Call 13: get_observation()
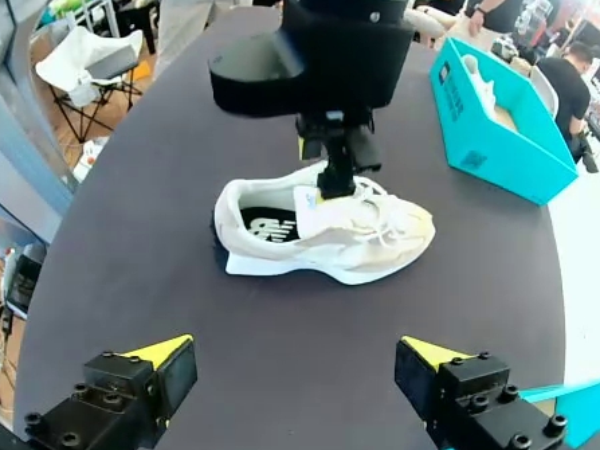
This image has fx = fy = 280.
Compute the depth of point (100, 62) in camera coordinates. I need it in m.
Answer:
Approximately 1.141 m.
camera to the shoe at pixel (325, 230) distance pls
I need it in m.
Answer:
Approximately 0.282 m.
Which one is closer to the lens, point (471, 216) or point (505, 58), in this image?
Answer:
Point (471, 216).
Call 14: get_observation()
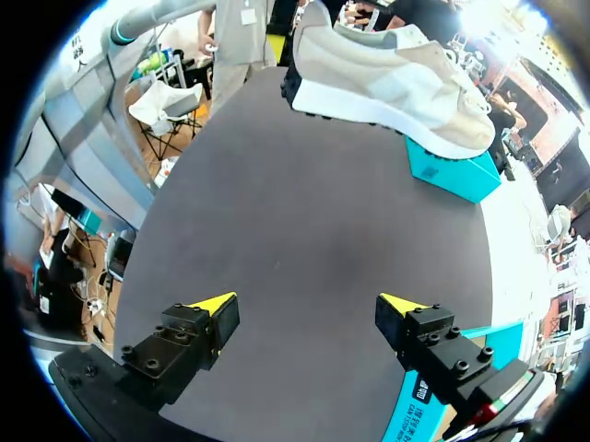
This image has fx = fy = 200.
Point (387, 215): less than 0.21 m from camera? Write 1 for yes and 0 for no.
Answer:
0
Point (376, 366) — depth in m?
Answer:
Approximately 0.281 m.
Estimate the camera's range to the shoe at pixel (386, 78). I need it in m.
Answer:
Approximately 0.121 m.
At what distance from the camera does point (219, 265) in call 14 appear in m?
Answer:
Approximately 0.331 m.
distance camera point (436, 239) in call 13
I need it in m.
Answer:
Approximately 0.410 m.
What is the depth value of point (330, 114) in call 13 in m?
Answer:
Approximately 0.169 m.
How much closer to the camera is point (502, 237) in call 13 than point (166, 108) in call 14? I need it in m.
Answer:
0.656 m.
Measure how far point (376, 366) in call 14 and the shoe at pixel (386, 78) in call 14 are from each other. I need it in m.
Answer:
Approximately 0.428 m.
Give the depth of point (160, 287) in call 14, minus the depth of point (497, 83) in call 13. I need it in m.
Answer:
-0.298 m.
